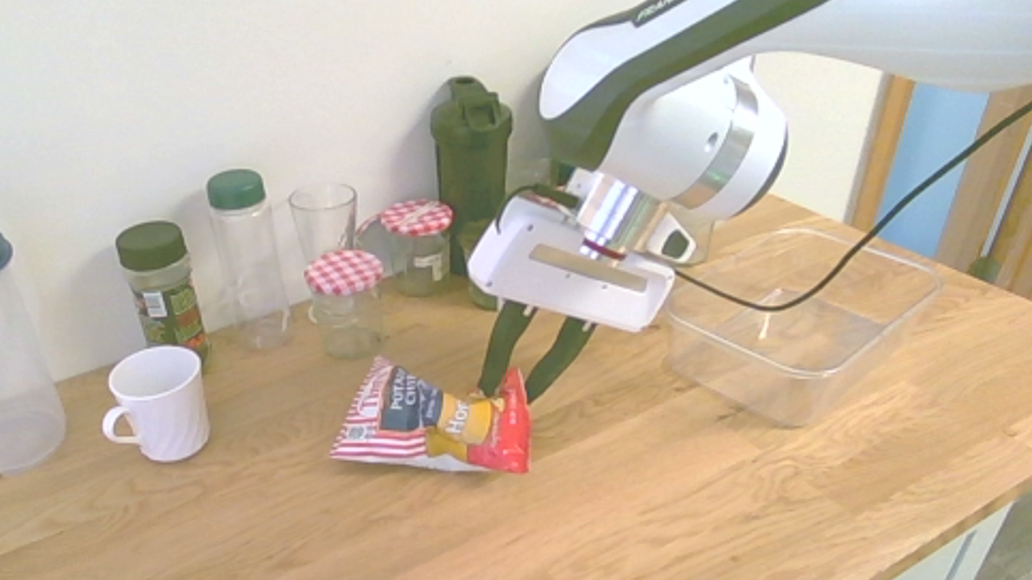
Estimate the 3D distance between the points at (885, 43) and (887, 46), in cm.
0.2
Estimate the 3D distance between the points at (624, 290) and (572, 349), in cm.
7.1
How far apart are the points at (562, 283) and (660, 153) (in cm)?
17.6
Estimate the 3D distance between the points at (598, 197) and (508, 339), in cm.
14.2
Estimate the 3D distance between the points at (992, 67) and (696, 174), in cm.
19.3
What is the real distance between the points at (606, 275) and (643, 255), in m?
0.034
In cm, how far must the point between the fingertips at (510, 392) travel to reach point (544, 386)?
3.3
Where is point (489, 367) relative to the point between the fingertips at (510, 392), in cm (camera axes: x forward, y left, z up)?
-2.8, 2.3, 2.3
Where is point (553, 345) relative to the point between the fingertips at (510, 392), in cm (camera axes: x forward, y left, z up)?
-0.4, -4.0, 4.4
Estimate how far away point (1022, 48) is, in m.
0.378
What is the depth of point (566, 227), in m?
0.689
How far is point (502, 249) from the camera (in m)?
0.677
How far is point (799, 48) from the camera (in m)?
0.439
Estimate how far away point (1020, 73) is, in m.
0.395
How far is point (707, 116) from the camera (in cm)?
55.4
